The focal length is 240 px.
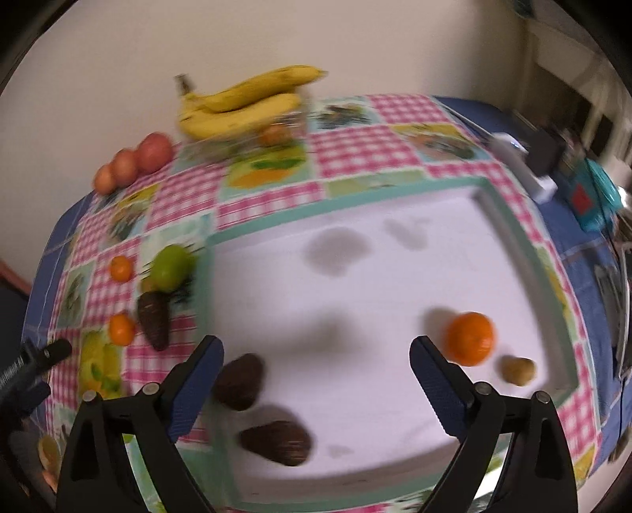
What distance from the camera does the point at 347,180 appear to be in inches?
9.52

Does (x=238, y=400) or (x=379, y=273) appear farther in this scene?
(x=379, y=273)

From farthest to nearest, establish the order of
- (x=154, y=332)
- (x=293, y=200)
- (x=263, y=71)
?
(x=263, y=71) > (x=293, y=200) > (x=154, y=332)

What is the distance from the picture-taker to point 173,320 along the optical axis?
20.5 cm

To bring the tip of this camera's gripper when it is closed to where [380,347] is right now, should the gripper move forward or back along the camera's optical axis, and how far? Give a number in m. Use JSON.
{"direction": "forward", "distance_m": 0.038}

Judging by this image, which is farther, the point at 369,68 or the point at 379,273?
the point at 369,68

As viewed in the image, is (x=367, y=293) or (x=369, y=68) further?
(x=369, y=68)

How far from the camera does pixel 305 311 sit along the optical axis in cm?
18.8

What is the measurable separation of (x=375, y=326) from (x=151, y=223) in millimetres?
304

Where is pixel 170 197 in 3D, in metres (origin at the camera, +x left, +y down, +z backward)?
(0.205, -0.105, -0.289)

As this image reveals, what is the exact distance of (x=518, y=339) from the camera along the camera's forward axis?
14.5cm

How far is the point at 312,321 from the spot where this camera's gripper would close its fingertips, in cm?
5.5

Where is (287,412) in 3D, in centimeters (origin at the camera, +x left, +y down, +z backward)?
(2.0, 10.3, -15.4)

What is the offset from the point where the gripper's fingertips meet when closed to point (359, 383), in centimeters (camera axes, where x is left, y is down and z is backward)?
(-3.0, 4.3, -2.8)

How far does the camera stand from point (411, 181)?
0.231 m

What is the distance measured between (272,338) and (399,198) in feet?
0.548

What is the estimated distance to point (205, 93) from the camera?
12.65 inches

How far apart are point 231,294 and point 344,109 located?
0.345 metres

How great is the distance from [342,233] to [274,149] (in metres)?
0.178

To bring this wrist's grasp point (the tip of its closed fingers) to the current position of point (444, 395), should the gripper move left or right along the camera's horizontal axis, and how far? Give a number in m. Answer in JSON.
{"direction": "right", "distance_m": 0.046}

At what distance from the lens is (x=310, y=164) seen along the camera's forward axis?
265 millimetres

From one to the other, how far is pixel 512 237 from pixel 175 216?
1.251ft

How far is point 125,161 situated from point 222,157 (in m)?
0.231

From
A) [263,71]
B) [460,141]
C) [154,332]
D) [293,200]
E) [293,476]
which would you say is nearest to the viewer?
[293,476]

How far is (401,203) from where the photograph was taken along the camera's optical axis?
0.214m

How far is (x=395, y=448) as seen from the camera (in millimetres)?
131

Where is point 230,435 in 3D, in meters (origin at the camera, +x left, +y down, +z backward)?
(0.066, 0.129, -0.150)
